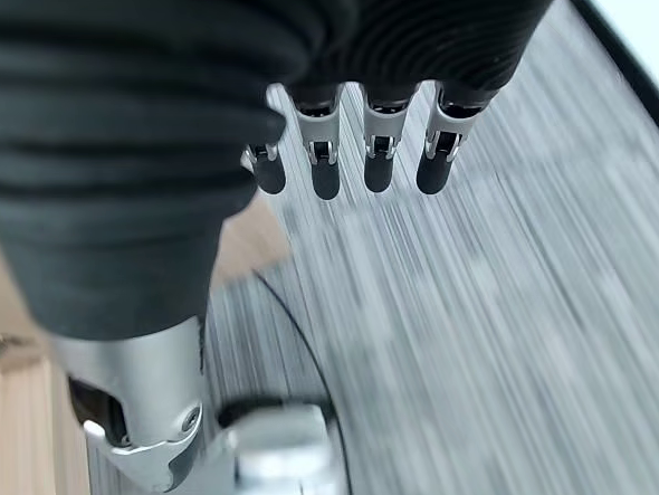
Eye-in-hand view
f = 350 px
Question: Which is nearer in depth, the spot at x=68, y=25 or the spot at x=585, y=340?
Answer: the spot at x=68, y=25

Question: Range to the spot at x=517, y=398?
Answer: 56.9 cm

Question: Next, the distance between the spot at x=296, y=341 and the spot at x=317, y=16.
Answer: 59.2 cm

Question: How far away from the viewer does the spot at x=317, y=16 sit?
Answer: 5.7 cm

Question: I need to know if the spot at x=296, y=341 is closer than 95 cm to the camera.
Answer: yes

